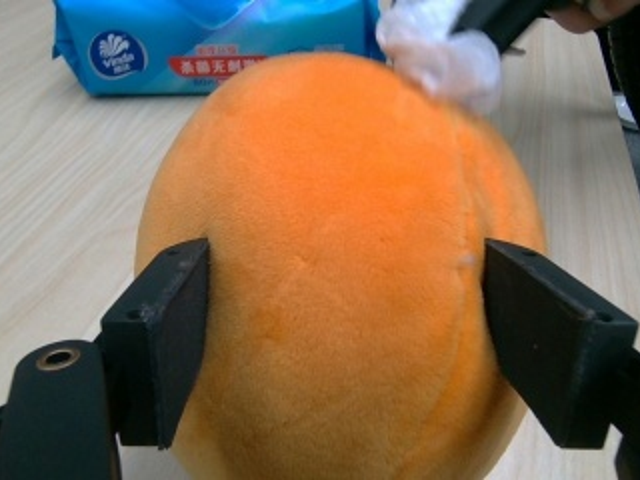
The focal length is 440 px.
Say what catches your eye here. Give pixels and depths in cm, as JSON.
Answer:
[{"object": "wipe", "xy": [443, 49], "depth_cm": 11.8}, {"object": "plush", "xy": [343, 249], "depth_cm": 8.5}]

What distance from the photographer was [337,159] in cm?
9.1

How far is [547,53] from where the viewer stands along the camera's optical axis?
1.111 feet

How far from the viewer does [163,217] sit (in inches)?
3.98

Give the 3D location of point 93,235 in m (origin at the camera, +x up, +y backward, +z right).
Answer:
(0.002, -0.208, -0.111)

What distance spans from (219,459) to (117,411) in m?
0.03

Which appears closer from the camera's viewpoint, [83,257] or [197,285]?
[197,285]

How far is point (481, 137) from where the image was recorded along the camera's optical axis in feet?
0.35

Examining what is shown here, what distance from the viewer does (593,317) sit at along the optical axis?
0.219 feet

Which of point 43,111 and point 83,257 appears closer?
point 83,257

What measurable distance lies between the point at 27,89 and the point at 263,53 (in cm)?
17.4

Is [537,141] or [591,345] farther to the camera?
[537,141]

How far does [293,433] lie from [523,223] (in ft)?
0.23

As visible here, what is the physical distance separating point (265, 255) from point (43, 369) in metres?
0.04

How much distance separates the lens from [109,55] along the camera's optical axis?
261 mm

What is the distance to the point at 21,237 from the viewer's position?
0.21 metres

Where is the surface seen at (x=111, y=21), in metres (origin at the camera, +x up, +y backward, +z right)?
(0.128, -0.249, -0.123)

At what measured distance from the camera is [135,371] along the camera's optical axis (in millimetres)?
64
